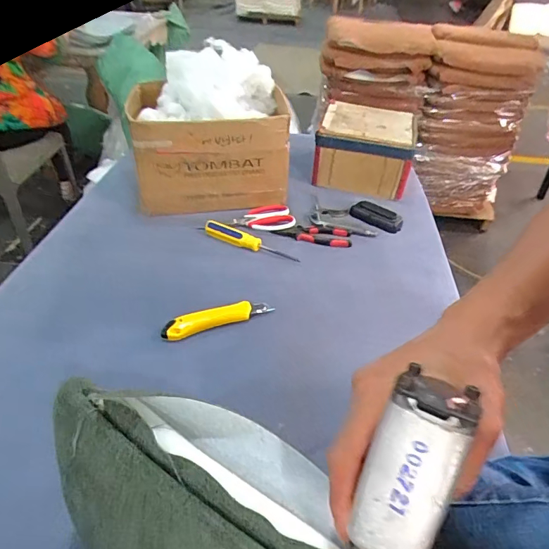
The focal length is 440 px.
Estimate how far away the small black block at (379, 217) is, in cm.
91.7
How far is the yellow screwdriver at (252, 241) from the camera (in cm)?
81.7
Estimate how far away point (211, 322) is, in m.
0.65
